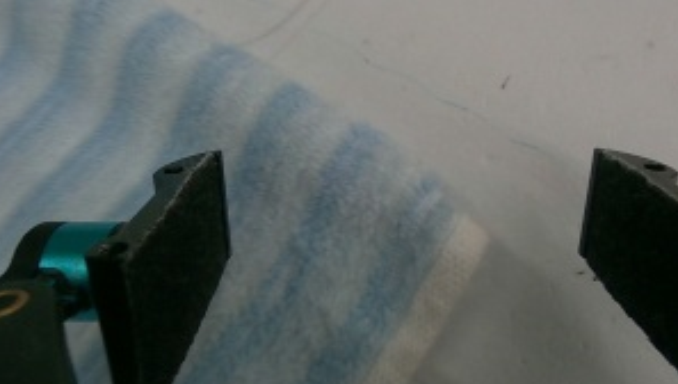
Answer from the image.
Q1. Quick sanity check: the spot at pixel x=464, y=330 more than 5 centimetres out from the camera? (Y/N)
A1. Y.

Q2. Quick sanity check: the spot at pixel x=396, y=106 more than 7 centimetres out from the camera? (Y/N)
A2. Y.

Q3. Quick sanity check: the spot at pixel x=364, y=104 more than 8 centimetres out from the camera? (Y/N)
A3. Y.

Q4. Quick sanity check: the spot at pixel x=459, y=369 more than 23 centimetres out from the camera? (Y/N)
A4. N.

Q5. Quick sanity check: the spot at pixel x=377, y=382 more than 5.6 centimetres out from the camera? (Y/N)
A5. Y.

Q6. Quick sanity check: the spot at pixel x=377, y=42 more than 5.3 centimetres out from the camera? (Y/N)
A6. Y.

